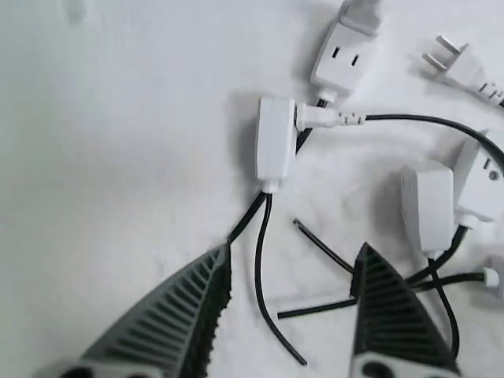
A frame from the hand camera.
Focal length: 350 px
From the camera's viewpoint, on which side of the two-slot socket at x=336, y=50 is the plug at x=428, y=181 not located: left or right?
left
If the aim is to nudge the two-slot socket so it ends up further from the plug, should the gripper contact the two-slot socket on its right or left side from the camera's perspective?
right
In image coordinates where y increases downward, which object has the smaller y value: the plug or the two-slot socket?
the two-slot socket
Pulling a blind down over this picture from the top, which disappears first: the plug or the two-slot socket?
the two-slot socket
